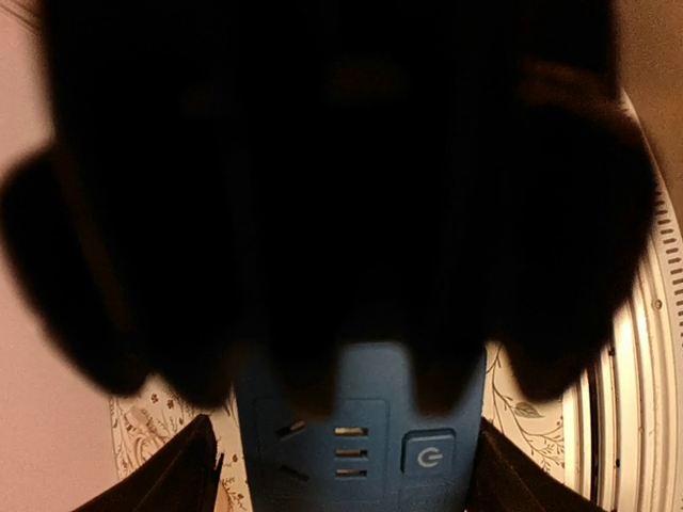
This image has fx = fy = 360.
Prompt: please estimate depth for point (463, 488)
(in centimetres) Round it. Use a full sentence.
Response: In this image, the depth of point (463, 488) is roughly 8cm.

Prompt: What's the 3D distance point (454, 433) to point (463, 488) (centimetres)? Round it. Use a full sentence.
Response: The distance from point (454, 433) to point (463, 488) is 2cm.

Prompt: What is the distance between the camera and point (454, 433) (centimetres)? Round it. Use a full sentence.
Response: The scene depth at point (454, 433) is 8cm.

